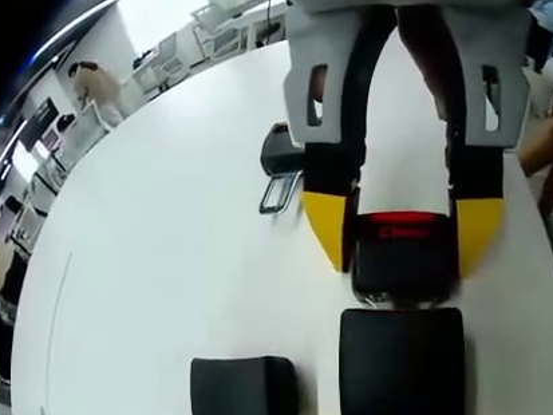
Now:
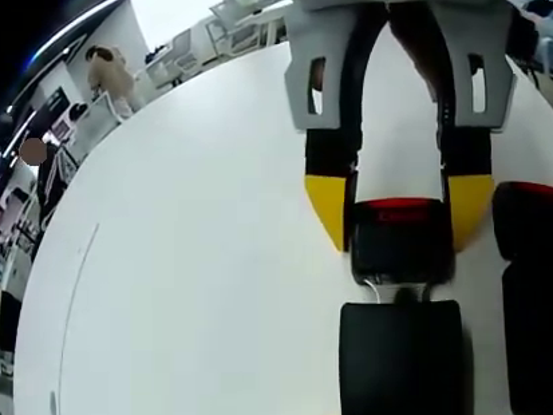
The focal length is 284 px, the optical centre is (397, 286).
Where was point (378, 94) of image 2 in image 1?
hidden
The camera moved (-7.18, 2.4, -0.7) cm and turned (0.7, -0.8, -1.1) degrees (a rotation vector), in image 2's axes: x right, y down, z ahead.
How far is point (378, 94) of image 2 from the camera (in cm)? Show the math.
Match in image 1: hidden, so can't triangulate
Estimated depth ≈ 23.6 cm
